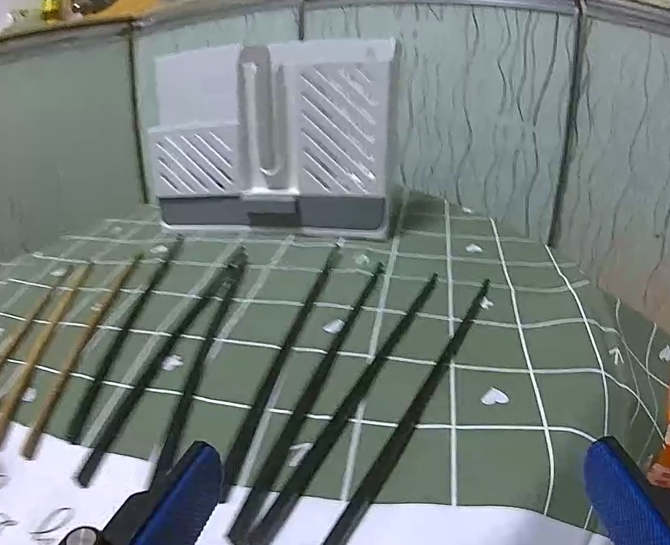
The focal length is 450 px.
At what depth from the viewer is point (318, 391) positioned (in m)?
0.238

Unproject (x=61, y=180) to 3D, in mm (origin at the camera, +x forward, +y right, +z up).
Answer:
(804, -579, 205)

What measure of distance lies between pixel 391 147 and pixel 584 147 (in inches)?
14.67

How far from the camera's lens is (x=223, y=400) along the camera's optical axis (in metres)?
0.235

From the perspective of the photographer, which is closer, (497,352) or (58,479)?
(58,479)

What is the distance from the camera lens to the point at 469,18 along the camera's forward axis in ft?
1.907

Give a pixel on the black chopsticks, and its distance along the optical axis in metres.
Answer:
[413, 414], 0.220 metres

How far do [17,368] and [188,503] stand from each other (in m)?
0.263

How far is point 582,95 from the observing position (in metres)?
0.541

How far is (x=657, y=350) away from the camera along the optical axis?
30.4 cm

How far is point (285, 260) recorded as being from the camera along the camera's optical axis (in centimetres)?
38.0

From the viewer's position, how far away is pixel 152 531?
7.2cm

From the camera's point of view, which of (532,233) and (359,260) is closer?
(359,260)

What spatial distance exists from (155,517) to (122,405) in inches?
7.05

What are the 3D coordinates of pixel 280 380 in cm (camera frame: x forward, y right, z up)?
(24.7, -3.2, -6.0)

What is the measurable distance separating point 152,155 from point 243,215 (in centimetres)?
11.6

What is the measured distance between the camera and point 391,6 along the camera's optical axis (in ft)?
2.044

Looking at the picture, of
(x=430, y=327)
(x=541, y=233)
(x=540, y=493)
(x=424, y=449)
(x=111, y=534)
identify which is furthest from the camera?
(x=541, y=233)
